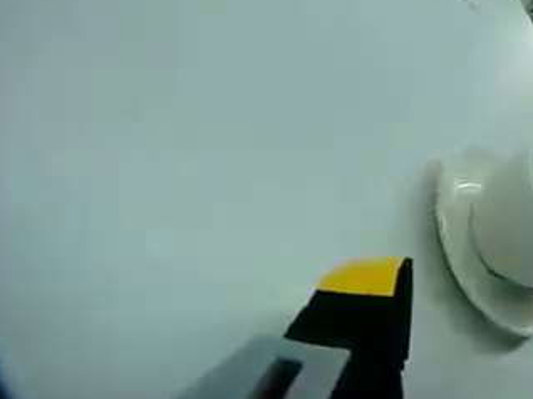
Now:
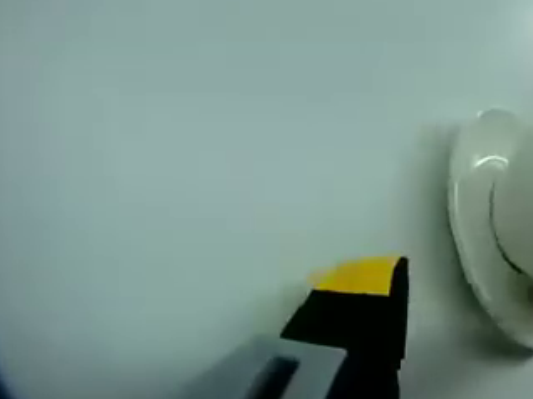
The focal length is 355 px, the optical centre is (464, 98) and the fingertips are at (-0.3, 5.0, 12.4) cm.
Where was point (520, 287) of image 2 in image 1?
[504, 300]
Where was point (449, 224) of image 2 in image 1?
[440, 242]
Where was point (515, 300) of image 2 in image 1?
[505, 306]
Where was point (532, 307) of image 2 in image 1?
[522, 312]
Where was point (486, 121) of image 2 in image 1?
[468, 157]
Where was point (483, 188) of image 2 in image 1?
[464, 211]
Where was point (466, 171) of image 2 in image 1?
[450, 198]
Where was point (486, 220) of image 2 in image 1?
[469, 238]
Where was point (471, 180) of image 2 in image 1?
[454, 205]
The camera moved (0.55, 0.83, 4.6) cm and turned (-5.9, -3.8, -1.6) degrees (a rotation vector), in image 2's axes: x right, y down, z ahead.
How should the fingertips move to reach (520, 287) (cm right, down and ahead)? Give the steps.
In image 1: (504, 300)
Lens distortion: too large to triangulate
Estimated depth ≈ 18.1 cm
Right of the camera ≈ 3.2 cm
Down from the camera ≈ 10.8 cm
Offset = (right, down, depth) - fingertips = (3.2, 10.8, 18.1) - (-0.3, 5.0, 12.4) = (3.5, 5.8, 5.7) cm
Between the fingers? no
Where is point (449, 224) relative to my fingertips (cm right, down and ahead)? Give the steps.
In image 1: (440, 242)
Lens distortion: too large to triangulate
Estimated depth ≈ 17.5 cm
Right of the camera ≈ -0.8 cm
Down from the camera ≈ 6.4 cm
Offset = (right, down, depth) - fingertips = (-0.8, 6.4, 17.5) - (-0.3, 5.0, 12.4) = (-0.5, 1.4, 5.1) cm
Between the fingers? no
